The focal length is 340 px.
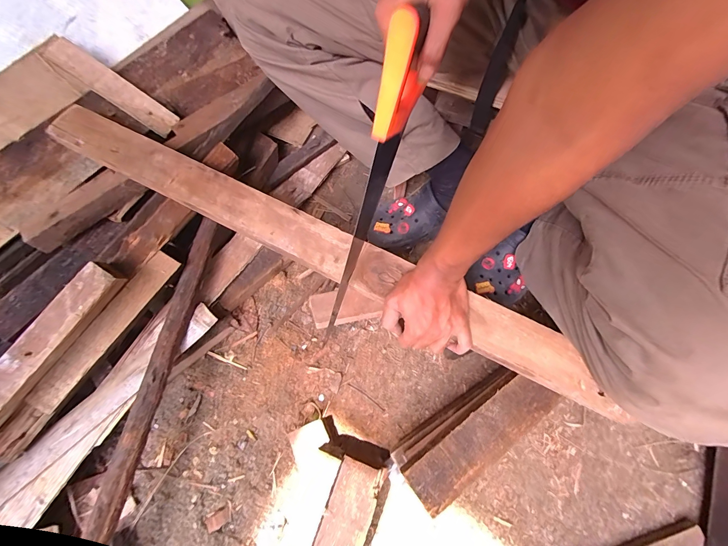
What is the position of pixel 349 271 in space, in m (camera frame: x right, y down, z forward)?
(-0.019, -0.002, 0.473)

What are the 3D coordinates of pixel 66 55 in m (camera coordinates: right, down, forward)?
(-0.496, -0.362, 0.571)

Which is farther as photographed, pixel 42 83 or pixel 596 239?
pixel 42 83

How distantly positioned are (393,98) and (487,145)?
0.098 m

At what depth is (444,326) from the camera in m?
0.423

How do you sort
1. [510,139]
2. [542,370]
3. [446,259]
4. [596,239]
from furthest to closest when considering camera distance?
[542,370], [446,259], [596,239], [510,139]

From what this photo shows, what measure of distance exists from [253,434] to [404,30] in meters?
0.616

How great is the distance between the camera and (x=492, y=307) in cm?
45.0

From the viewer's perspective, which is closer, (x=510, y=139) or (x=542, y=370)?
(x=510, y=139)

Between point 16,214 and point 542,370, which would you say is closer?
point 542,370

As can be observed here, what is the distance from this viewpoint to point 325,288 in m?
0.688

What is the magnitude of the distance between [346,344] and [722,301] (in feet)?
1.693

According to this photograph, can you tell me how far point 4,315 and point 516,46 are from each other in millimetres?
816

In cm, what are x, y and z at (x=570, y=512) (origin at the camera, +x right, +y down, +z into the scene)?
(31.6, 36.6, 53.0)

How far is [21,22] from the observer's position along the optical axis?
56.7 cm

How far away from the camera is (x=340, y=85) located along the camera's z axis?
0.488 m

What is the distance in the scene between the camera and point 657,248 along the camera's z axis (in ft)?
0.831

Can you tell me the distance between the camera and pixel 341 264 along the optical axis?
474 mm

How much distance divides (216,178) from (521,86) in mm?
446

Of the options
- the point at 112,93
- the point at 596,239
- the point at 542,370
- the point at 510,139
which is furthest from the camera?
the point at 112,93

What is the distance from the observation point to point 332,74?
479 millimetres

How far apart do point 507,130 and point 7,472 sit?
769 millimetres

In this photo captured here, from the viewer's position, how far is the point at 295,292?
0.688 metres
